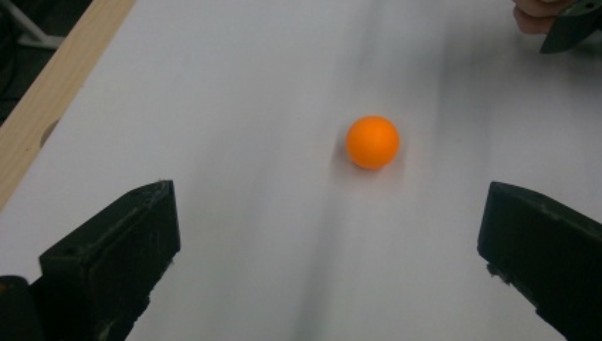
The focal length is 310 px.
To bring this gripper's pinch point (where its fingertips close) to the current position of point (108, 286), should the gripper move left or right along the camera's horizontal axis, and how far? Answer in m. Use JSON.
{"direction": "left", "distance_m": 0.047}

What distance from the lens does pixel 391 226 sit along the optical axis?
0.741 ft

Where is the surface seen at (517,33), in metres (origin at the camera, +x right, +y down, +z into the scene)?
(0.205, -0.128, 0.286)

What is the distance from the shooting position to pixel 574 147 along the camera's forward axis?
23.4 centimetres

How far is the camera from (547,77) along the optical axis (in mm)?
263

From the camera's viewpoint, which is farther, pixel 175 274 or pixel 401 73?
pixel 401 73

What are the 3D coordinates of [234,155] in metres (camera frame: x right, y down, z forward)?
(-0.056, -0.013, 0.269)

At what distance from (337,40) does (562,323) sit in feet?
0.975

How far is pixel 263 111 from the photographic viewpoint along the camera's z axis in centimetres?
28.4

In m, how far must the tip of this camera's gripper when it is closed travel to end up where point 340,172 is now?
0.138

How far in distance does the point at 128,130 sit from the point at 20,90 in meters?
1.441

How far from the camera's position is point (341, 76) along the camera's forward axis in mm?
290

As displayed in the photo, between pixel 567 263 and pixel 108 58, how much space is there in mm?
413

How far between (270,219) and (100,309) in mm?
184

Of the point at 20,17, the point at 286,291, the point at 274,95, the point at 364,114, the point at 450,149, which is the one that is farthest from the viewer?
the point at 20,17

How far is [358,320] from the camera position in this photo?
0.665 ft

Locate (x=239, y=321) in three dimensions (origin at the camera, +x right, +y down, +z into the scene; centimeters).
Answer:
(-4.2, 10.5, 21.1)

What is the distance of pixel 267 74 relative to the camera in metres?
0.302

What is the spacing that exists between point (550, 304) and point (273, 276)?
0.180 metres

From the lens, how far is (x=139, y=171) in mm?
274

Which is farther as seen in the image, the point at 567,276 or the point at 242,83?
the point at 242,83

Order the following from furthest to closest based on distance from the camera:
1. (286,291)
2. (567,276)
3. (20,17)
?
(20,17) > (286,291) > (567,276)

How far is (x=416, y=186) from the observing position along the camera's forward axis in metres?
0.236

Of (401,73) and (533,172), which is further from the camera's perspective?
(401,73)

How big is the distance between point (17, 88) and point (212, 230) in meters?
1.581

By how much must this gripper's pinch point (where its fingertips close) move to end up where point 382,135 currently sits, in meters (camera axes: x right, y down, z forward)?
(0.048, -0.031, 0.103)

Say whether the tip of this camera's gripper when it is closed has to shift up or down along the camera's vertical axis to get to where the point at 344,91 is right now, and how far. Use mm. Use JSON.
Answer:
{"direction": "up", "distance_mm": 79}
